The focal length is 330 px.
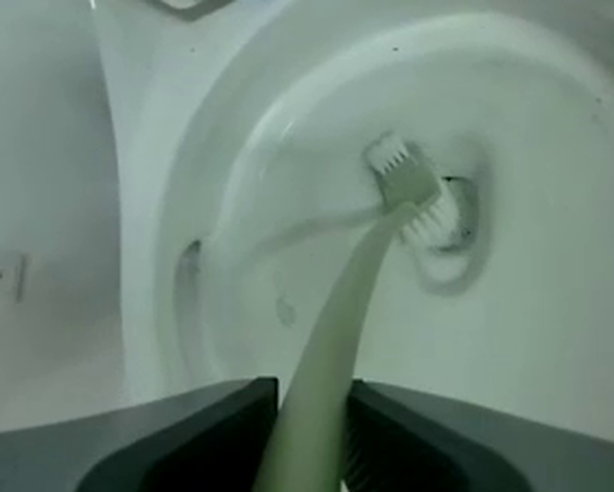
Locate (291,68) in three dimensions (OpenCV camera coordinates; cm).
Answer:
(-1.2, -13.4, 22.9)

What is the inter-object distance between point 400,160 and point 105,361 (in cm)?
68.9

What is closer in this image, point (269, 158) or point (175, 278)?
point (175, 278)

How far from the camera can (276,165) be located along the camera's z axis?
0.262 m

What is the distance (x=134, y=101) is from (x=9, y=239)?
1.575 ft

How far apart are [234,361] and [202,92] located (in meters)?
0.197

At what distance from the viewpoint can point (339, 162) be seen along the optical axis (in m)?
0.245

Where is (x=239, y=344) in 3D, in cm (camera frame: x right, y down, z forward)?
(-5.2, 7.6, 24.8)

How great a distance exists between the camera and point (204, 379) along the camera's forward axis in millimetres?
227

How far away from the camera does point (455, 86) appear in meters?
0.202

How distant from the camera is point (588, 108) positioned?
0.150 meters

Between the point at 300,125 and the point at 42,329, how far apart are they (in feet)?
1.992

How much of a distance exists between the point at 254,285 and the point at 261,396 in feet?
0.538

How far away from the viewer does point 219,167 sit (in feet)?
0.815

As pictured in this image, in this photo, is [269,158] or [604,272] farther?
[269,158]

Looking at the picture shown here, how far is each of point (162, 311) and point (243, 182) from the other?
0.121 metres

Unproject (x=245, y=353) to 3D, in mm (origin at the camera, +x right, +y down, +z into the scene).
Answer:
(-47, 82, 246)

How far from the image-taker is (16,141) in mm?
480

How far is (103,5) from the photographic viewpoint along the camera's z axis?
200 millimetres

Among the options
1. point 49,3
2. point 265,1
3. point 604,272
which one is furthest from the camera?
point 49,3

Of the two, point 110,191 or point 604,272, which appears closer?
point 604,272

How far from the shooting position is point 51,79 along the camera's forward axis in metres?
0.529

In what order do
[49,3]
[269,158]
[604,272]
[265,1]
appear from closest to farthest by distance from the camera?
[604,272]
[265,1]
[269,158]
[49,3]
